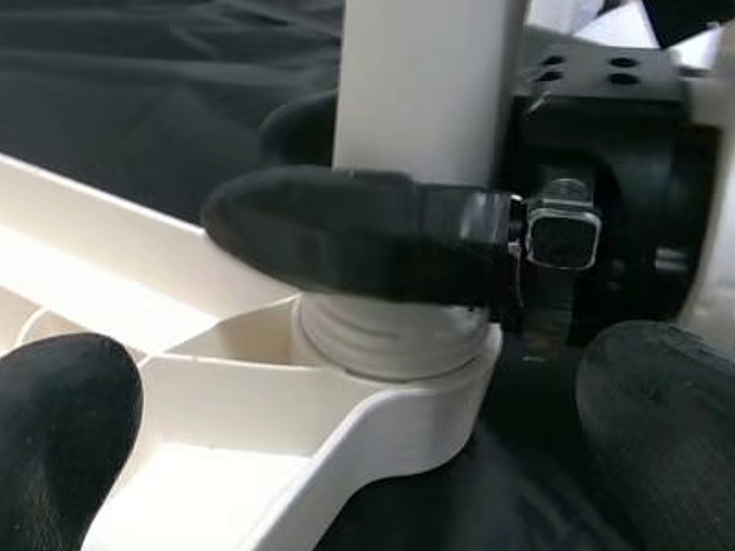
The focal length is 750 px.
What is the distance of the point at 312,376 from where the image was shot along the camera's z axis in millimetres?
171

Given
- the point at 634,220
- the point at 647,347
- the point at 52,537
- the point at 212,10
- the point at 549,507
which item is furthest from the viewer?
the point at 212,10

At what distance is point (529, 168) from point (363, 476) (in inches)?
3.15

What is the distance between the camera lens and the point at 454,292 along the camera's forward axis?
13.5cm

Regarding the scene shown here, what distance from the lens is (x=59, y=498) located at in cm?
7.1

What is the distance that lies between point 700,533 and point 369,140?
8.9 cm

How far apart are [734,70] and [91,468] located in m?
0.12

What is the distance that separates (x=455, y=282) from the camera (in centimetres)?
13.4

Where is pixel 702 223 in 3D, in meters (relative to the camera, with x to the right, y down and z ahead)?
(0.058, -0.009, 0.136)

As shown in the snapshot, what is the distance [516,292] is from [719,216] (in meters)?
0.03

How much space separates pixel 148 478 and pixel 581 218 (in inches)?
4.32

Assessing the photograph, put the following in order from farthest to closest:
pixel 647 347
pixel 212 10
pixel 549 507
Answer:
pixel 212 10 → pixel 549 507 → pixel 647 347

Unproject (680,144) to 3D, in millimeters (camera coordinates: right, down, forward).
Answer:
(54, -23, 138)

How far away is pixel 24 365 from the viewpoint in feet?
0.26

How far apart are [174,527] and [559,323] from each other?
0.09 metres

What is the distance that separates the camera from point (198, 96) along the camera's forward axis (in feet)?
1.20

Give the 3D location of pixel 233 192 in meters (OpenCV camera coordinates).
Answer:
(-0.026, -0.016, 0.146)

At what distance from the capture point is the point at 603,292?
0.473 ft

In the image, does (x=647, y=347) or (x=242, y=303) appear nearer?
(x=647, y=347)

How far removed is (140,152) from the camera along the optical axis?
312mm

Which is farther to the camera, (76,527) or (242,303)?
(242,303)

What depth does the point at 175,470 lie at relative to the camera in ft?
0.56

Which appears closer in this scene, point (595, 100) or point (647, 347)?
point (647, 347)
